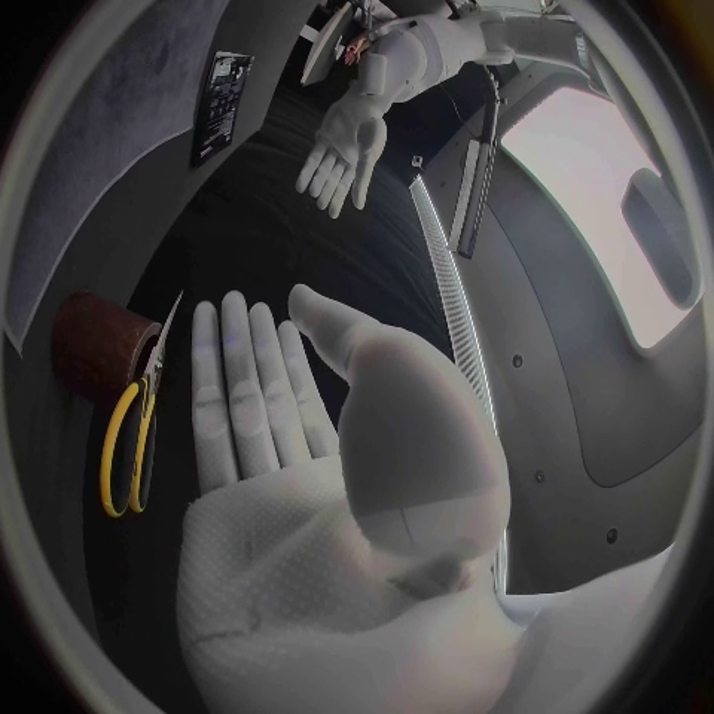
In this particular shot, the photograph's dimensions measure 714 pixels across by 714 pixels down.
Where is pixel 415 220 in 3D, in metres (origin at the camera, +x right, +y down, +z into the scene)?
(0.678, -1.149, 1.879)

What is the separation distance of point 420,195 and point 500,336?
1640 millimetres

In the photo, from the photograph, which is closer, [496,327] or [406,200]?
[496,327]

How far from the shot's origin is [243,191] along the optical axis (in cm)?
69.8

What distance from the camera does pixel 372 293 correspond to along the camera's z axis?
1.098 m

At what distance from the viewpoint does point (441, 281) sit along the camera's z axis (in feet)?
5.501

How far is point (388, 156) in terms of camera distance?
1.984 m

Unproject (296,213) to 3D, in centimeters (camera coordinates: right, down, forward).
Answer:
(-27.2, -56.5, 87.3)

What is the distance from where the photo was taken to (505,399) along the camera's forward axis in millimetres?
1085

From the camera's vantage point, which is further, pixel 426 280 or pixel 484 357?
pixel 426 280

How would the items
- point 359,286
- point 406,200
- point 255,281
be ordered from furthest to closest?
1. point 406,200
2. point 359,286
3. point 255,281

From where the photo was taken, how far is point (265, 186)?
789mm

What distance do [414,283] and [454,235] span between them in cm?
83.5

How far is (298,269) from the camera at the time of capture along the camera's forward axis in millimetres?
799

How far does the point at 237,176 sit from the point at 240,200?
0.490ft

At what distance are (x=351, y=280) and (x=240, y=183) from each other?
0.674 meters

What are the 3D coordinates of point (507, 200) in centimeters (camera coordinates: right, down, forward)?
(127.2, -101.9, 114.7)

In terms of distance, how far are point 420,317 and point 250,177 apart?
1242 mm

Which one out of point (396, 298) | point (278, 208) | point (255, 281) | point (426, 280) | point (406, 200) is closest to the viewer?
point (255, 281)

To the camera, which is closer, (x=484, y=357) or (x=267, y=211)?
(x=267, y=211)

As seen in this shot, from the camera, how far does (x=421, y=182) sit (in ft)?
6.507

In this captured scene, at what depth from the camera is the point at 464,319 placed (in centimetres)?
144.3

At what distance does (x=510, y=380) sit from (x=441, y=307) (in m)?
0.778
